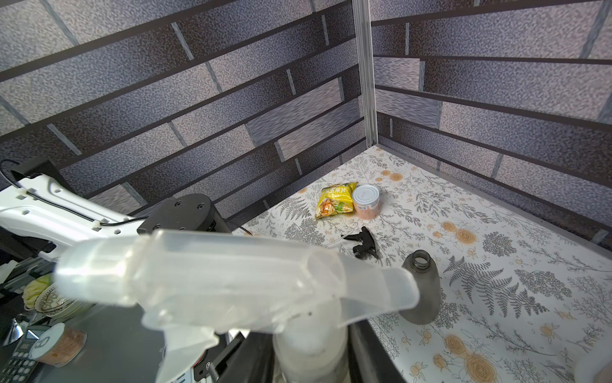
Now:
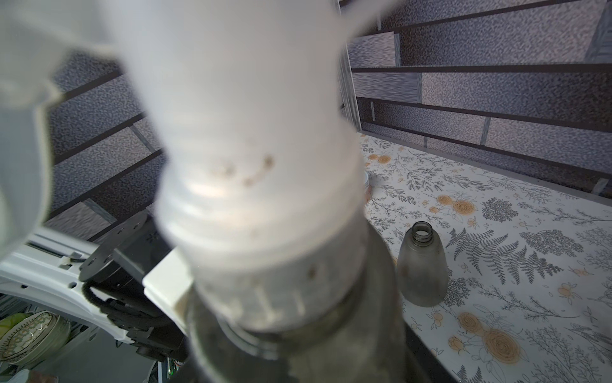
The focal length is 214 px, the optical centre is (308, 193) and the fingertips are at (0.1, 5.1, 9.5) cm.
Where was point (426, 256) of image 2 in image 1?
[422, 281]
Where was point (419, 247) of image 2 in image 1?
[417, 272]
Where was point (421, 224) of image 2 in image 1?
[421, 251]
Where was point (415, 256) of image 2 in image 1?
[412, 279]
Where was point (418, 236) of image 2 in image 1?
[417, 263]
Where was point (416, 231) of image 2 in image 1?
[415, 258]
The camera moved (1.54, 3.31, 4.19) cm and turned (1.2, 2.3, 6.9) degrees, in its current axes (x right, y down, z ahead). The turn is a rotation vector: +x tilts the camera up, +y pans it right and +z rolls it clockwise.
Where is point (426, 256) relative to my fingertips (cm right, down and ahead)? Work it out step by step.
Match in image 1: (422, 281)
Lens distortion: small, but non-square pixels can throw off triangulation
Depth by eye ≈ 30.4 cm
Right of the camera ≈ 16.6 cm
Down from the camera ≈ 8.3 cm
Offset = (right, down, depth) − fingertips = (16.6, 8.3, 30.4) − (0.1, 5.1, 9.5) = (16.5, 3.2, 20.9) cm
If I closed now, would that point be between the fingertips? no
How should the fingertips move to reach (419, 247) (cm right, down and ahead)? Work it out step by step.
Match in image 1: (417, 272)
Lens distortion: small, but non-square pixels can throw off triangulation
Depth by eye ≈ 30.4 cm
Right of the camera ≈ 15.7 cm
Down from the camera ≈ 7.2 cm
Offset = (right, down, depth) − fingertips = (15.7, 7.2, 30.4) − (0.1, 5.1, 9.5) = (15.6, 2.1, 20.9) cm
If I closed now, would that point be between the fingertips? no
